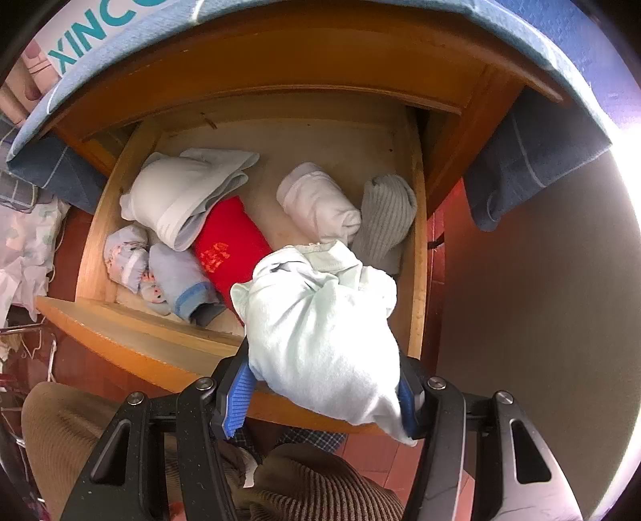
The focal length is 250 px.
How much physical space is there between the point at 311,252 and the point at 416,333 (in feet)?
0.321

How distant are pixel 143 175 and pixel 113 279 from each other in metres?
0.136

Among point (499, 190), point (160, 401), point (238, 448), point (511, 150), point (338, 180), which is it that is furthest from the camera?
point (238, 448)

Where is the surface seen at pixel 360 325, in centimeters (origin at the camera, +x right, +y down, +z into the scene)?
(1.5, 1.9, 8.7)

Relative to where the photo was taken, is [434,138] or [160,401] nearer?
[160,401]

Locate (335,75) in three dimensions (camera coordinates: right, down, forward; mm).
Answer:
(9, -118, 113)

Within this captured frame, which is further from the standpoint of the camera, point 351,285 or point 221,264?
point 221,264

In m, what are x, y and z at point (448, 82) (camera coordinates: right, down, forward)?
(0.073, -0.109, 0.095)

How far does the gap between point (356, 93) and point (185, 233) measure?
0.175 m

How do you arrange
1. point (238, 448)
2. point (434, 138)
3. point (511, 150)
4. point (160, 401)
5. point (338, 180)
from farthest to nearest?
point (238, 448) → point (338, 180) → point (434, 138) → point (511, 150) → point (160, 401)

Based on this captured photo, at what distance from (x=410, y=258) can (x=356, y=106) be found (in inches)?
8.00

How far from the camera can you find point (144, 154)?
25.9cm

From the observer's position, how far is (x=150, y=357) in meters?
0.106

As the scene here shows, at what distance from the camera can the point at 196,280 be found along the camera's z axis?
0.667 feet

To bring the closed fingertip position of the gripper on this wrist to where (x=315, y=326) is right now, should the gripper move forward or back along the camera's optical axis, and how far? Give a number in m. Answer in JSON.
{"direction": "back", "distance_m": 0.041}

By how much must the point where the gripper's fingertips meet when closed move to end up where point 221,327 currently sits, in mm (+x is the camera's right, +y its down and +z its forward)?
(-100, 19, 101)

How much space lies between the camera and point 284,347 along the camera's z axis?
8.7 cm

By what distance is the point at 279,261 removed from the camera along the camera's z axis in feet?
0.366

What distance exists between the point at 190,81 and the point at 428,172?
211mm

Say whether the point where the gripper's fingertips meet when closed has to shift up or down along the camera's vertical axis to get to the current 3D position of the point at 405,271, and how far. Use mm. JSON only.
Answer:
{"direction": "up", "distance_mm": 38}

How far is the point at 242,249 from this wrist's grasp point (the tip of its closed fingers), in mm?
121

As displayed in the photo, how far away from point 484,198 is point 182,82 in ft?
0.818

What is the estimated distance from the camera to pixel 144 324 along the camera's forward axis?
168 millimetres

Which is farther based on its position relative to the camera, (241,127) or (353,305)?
(241,127)

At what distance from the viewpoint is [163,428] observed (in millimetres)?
62

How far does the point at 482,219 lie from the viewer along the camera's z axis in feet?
0.593

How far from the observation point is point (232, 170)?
0.698 ft
